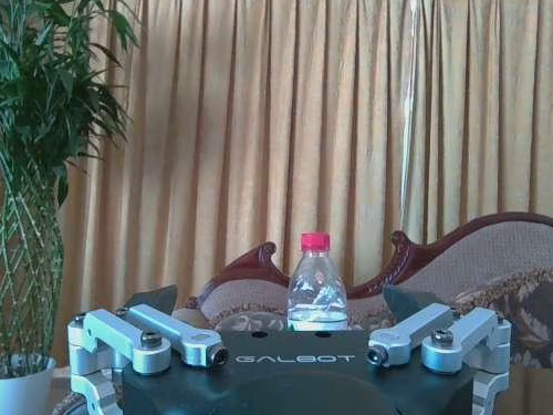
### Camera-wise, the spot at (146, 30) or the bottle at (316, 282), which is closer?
bottle at (316, 282)

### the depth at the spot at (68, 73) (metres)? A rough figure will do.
1.63

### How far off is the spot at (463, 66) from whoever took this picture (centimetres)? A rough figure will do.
244

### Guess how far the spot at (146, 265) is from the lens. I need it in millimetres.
2460

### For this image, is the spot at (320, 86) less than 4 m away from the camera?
yep

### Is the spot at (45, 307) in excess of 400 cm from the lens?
nope

